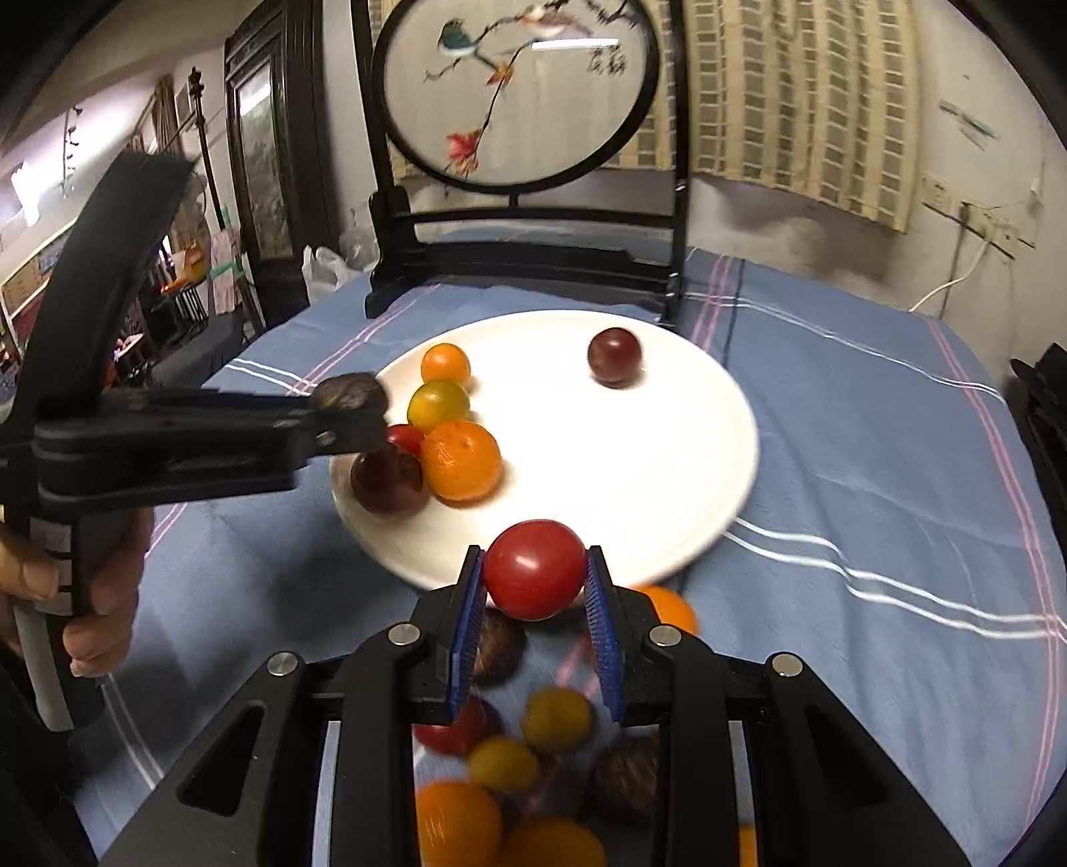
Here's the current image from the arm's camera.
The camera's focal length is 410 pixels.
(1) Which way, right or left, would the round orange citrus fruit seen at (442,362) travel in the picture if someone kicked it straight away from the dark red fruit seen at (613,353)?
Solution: Left.
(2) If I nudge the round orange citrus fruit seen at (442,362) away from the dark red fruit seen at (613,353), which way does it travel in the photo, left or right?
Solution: Left.
